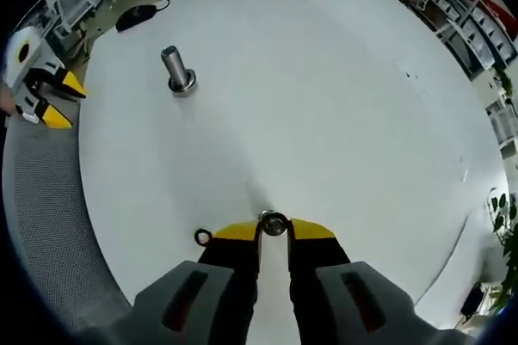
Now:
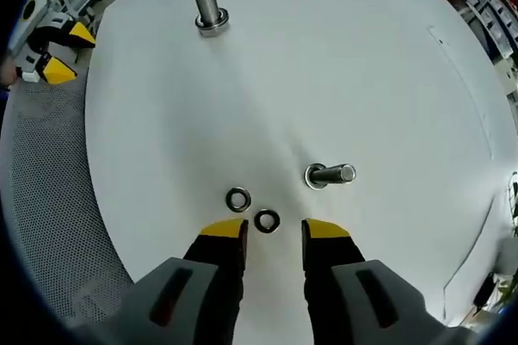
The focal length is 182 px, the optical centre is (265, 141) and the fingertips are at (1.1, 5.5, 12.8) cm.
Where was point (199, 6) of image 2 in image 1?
[169, 71]
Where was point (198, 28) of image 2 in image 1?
[170, 89]
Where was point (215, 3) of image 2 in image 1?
[183, 69]
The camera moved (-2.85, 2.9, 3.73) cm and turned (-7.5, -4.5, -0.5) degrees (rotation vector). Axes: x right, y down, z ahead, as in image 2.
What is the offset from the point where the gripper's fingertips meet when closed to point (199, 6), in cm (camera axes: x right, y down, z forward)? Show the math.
Match in image 1: (169, 71)
Lens distortion: too large to triangulate
Depth by eye ≈ 13.3 cm
Right of the camera ≈ -6.5 cm
Down from the camera ≈ -13.2 cm
From the fingertips = (right, down, depth) − fingertips = (-6.5, -13.2, 13.3) − (1.1, 5.5, 12.8) = (-7.6, -18.7, 0.5) cm
Between the fingers? no
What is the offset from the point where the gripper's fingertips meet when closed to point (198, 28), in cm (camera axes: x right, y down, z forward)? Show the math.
Match in image 1: (170, 89)
Lens distortion: too large to triangulate
Depth by eye ≈ 15.7 cm
Right of the camera ≈ -7.2 cm
Down from the camera ≈ -11.9 cm
From the fingertips = (right, down, depth) − fingertips = (-7.2, -11.9, 15.7) − (1.1, 5.5, 12.8) = (-8.3, -17.4, 2.9) cm
Between the fingers? no
